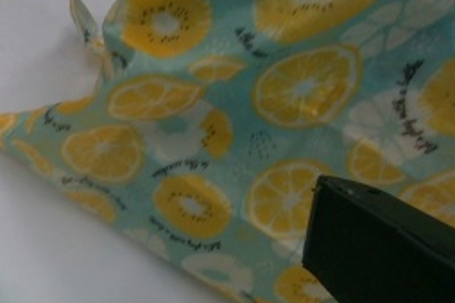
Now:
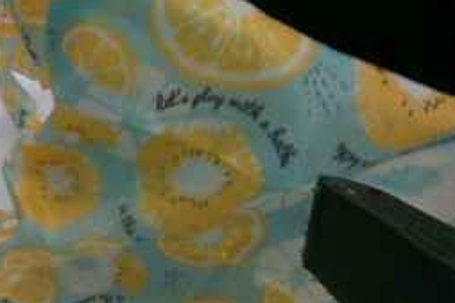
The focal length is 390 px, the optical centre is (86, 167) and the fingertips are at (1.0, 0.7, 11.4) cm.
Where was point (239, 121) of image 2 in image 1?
out of view
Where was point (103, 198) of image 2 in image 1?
[215, 28]
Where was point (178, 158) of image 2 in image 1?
out of view
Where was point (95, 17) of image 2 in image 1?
out of view
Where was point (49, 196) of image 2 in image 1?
[156, 39]
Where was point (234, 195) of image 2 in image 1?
out of view
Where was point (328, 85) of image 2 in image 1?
out of view
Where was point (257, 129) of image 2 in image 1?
out of view
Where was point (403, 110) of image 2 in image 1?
out of view
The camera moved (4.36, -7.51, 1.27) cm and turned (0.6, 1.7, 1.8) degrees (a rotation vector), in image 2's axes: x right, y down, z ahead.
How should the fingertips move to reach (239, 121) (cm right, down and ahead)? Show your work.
Match in image 1: out of view, so can't triangulate
Estimated depth ≈ 13.1 cm
Right of the camera = (x − centre x) × depth / focal length = (239 − 86) × 13.1 / 390 = 5.1 cm
Down from the camera = (y − centre y) × depth / focal length = (121 − 167) × 13.1 / 390 = -1.5 cm
Offset = (right, down, depth) − fingertips = (5.1, -1.5, 13.1) − (1.0, 0.7, 11.4) = (4.1, -2.2, 1.7) cm
Is that point where the fingertips would close? no
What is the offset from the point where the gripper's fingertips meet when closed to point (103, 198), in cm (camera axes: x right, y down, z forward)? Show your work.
Match in image 1: (215, 28)
Lens distortion: small
Corrected for the turn = (215, 28) rotated by (-0.6, -1.7, -1.8) degrees = (198, 30)
Shift in y = 30 − 198 = -168 px
Pixels from centre = 30 − 167 = -137 px
Depth = (focal length × move down − pixels from centre × move ahead) / shift = (390 × (-7.51) − (-137) × 1.27) / (-168) = (-2928.9 − (-173.99)) / (-168) = -2754.91 / (-168) = 16.4 cm
Right of the camera = (x − centre x) × depth / focal length = (103 − 86) × 16.4 / 390 = 0.7 cm
Down from the camera = (y − centre y) × depth / focal length = (198 − 167) × 16.4 / 390 = 1.3 cm
Offset = (right, down, depth) − fingertips = (0.7, 1.3, 16.4) − (1.0, 0.7, 11.4) = (-0.3, 0.6, 5.0) cm
Is that point where the fingertips would close? no
